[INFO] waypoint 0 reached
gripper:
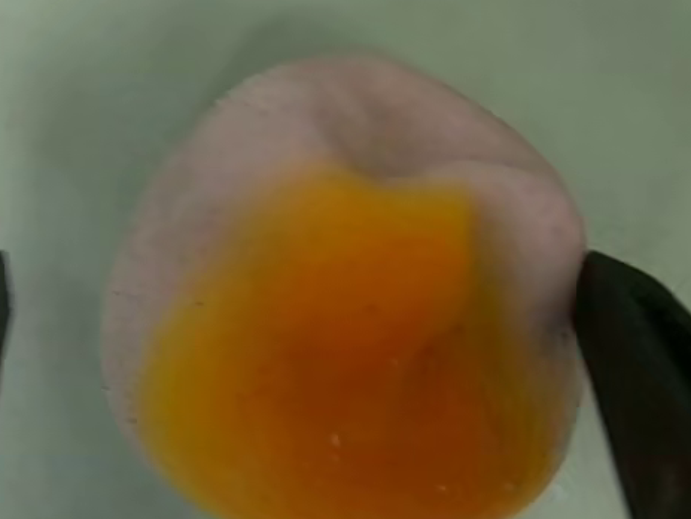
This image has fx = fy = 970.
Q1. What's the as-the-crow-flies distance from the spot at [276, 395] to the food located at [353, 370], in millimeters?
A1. About 9 millimetres

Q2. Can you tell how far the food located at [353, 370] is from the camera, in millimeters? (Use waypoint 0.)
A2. About 104 millimetres

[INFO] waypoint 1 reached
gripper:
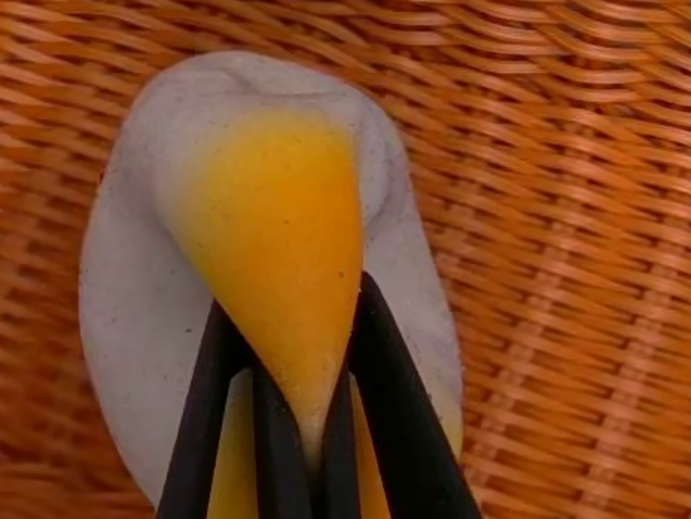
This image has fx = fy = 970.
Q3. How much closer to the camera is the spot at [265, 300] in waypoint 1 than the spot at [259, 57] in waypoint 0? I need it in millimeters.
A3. 37 millimetres

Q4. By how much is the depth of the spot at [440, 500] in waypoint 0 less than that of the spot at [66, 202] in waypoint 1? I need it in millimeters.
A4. 112 millimetres

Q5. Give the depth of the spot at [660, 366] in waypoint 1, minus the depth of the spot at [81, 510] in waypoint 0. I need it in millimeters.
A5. 77 millimetres

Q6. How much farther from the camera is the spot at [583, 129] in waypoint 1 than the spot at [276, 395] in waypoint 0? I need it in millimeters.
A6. 132 millimetres

